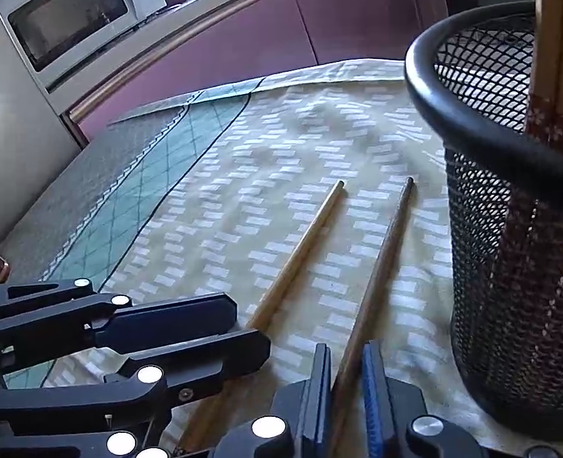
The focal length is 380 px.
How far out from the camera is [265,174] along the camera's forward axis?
227 millimetres

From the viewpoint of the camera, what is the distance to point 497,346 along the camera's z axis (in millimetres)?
78

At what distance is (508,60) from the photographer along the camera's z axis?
0.076 meters

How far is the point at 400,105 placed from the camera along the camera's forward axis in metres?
0.227

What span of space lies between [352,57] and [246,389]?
4.448ft

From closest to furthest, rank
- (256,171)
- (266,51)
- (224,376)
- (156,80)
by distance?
(224,376) < (256,171) < (156,80) < (266,51)

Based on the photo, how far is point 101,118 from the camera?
0.602 metres

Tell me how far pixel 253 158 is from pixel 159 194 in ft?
0.248

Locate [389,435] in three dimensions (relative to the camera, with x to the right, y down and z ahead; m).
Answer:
(0.022, 0.045, 0.071)

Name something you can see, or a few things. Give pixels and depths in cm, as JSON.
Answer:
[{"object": "darker chopstick", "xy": [384, 256], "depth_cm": 14.8}, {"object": "microwave", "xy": [84, 5], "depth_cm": 67.8}, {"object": "lighter chopstick", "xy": [298, 250], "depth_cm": 16.9}]

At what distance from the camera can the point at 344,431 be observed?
0.354 feet

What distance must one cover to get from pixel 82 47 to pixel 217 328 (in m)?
0.849

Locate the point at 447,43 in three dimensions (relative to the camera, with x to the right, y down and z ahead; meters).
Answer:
(0.033, -0.040, 0.067)

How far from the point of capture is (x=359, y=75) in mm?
262

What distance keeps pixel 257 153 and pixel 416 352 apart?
6.76 inches

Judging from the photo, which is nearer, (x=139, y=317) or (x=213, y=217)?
(x=139, y=317)

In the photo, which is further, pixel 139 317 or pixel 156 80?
pixel 156 80
